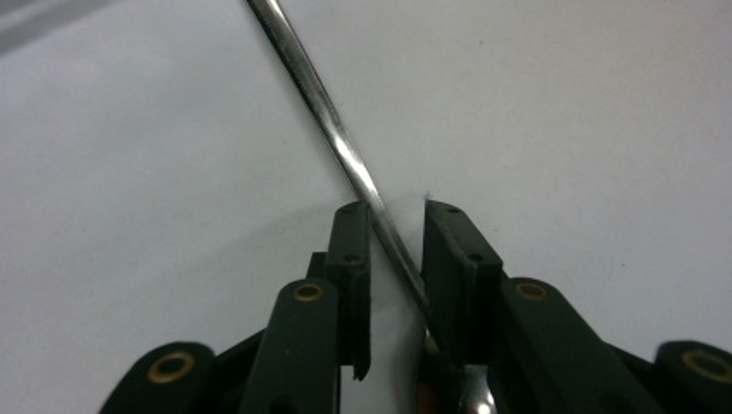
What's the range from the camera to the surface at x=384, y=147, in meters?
It's about 0.120 m away.
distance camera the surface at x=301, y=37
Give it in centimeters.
About 12.6 cm from the camera.
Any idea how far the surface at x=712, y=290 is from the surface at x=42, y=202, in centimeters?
About 20.6 cm, straight-line.
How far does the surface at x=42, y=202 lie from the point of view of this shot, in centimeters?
The surface at x=42, y=202 sits about 10.7 cm away.
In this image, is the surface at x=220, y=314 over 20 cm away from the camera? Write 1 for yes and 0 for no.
0
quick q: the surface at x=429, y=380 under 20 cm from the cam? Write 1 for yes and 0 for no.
1
